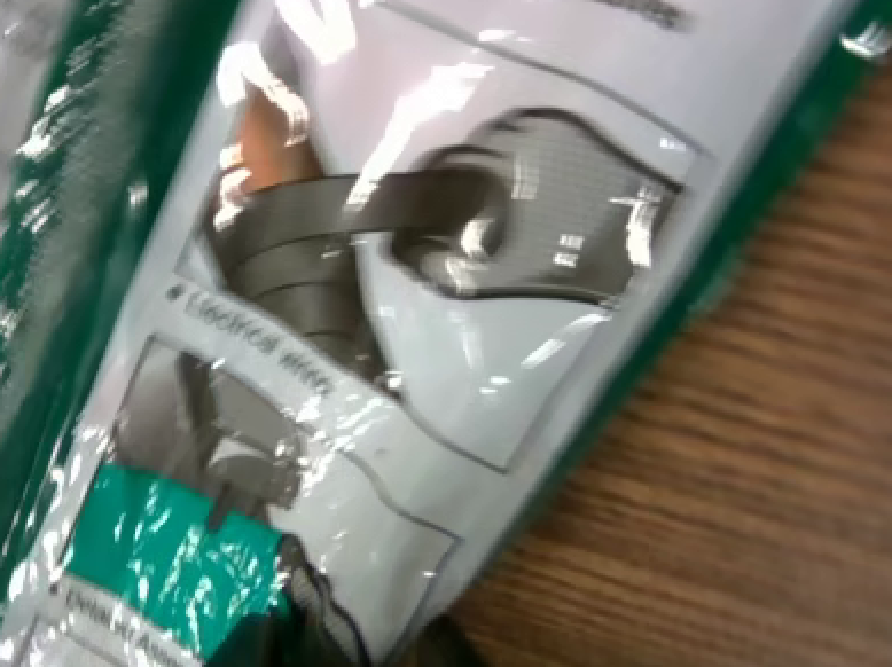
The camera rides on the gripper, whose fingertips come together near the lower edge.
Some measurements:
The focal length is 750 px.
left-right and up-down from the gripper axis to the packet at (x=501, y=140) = 1.8 cm to the right, 6.0 cm up
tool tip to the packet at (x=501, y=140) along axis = 1.9 cm
